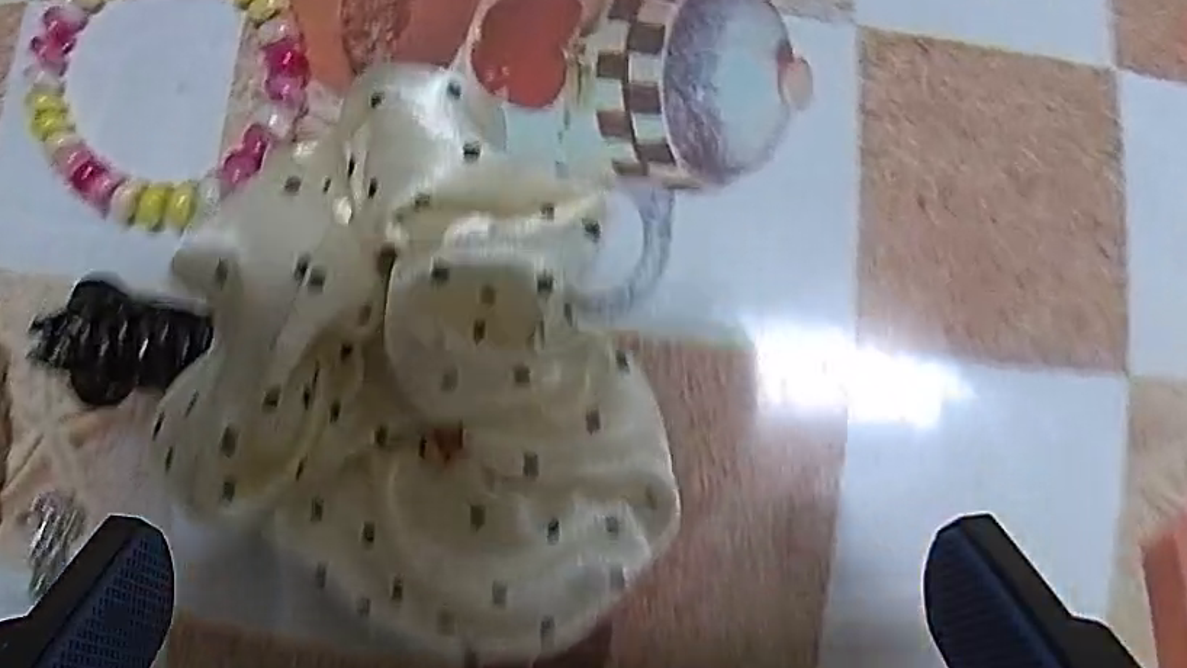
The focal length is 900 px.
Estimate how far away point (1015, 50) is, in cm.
16.6
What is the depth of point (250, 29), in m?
0.180
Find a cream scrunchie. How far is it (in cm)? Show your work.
Position in the image: (404, 398)
Edge pixels: (218, 209), (656, 553)
Size in pixels = sqrt((656 - 218)^2 + (553 - 209)^2) = 557 px
Actual size ≈ 8.9 cm
Depth = focal length * actual size / size in pixels = 900 * 8.9 / 557 = 14.4 cm
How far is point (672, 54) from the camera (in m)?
0.171
